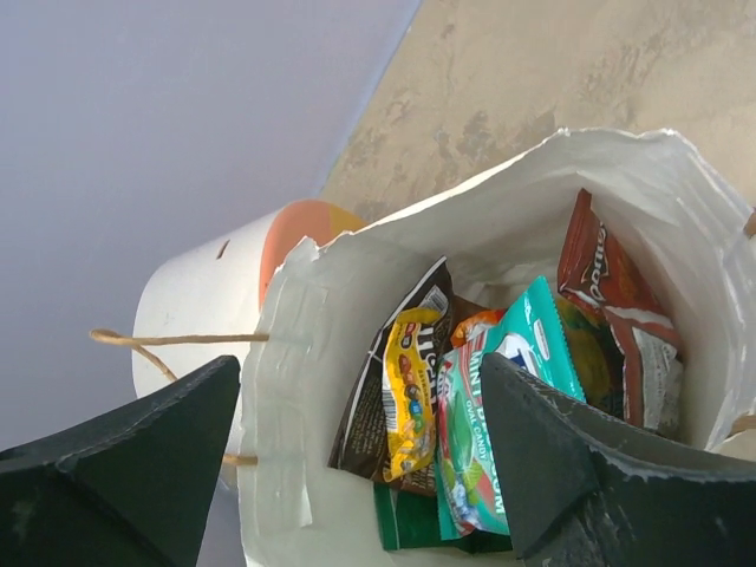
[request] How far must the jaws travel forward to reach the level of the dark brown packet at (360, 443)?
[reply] about 2.0 inches
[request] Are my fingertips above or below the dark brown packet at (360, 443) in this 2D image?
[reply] above
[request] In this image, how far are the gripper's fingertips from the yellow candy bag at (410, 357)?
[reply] about 7.4 inches
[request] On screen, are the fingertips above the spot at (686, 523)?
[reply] yes
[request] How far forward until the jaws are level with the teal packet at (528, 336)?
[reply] about 3.0 inches
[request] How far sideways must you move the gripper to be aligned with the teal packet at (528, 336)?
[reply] right 3.6 inches
